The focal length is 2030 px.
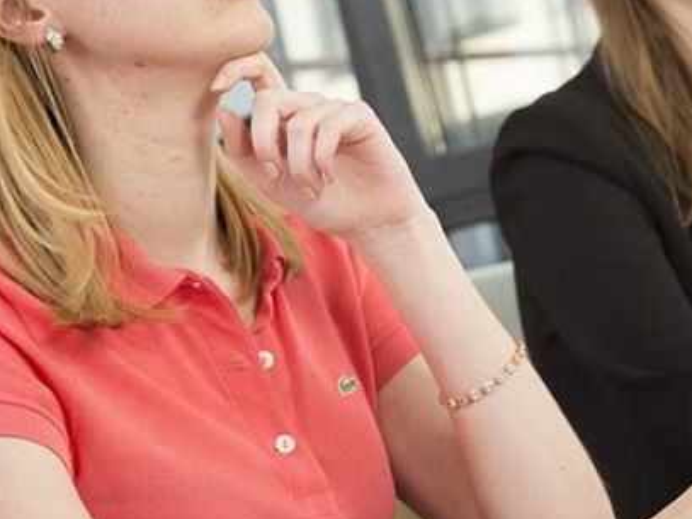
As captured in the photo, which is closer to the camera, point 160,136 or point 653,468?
point 160,136

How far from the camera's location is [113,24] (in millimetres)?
1727

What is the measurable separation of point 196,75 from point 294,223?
21cm

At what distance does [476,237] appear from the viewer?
14.9 feet

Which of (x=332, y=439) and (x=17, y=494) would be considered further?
(x=332, y=439)

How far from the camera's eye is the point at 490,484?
1727 mm

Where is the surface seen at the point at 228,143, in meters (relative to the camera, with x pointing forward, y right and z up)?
(1.76, -0.10, 0.10)

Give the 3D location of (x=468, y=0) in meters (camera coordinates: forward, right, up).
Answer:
(4.50, 0.27, 0.57)

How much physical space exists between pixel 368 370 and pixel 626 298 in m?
0.43

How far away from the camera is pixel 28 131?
1.73 metres

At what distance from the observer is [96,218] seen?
166 centimetres

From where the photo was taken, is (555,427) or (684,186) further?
(684,186)

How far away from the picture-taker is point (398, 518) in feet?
6.09

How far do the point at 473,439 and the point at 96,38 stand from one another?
47 cm

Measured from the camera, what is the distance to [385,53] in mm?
4527

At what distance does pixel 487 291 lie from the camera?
243 cm

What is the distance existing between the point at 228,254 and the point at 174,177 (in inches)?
3.5

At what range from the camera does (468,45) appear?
4514mm

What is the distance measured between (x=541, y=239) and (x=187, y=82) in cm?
63

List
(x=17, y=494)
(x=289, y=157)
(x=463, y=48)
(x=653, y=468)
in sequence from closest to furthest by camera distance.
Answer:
(x=17, y=494) → (x=289, y=157) → (x=653, y=468) → (x=463, y=48)

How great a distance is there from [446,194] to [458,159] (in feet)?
0.27

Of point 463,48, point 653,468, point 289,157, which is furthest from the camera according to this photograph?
point 463,48

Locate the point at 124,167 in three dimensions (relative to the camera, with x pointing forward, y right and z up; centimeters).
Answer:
(176, -19, 8)
